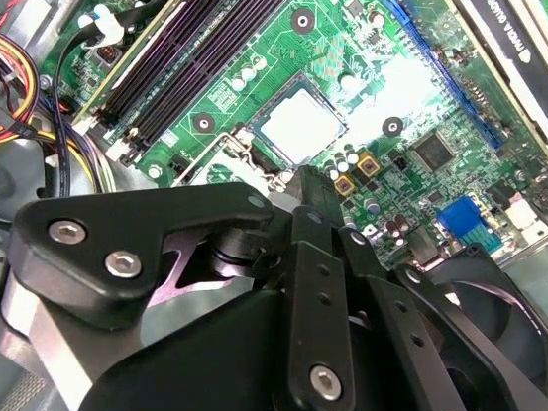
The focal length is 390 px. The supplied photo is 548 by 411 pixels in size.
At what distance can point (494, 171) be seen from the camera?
23.4 cm

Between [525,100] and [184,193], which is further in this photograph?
[525,100]

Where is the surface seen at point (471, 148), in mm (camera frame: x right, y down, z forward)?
(115, -34, 226)

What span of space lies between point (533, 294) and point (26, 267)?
219mm

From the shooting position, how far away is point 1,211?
26.3 centimetres

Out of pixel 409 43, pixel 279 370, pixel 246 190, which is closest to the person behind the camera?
pixel 279 370

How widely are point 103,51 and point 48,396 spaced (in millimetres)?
157

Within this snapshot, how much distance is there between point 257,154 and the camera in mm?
230

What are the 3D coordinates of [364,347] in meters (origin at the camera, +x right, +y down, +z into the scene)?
(0.020, 0.031, 0.085)

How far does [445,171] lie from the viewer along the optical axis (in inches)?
9.21

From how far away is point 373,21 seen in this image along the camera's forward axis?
0.186 meters

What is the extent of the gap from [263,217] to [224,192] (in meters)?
0.013

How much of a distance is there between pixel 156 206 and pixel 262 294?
0.105 ft

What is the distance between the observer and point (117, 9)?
193mm

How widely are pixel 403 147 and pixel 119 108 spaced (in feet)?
0.525

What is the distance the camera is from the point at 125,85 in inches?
8.06

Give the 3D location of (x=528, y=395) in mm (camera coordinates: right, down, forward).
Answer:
(58, 43, 86)

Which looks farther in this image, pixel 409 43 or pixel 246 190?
pixel 409 43

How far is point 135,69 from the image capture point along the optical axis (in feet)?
0.662

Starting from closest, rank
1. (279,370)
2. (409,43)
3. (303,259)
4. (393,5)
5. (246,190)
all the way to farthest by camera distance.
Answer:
(279,370) < (303,259) < (246,190) < (393,5) < (409,43)

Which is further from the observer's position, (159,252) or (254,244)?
(254,244)

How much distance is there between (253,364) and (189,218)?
1.55 inches

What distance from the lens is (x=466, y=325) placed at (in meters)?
0.105
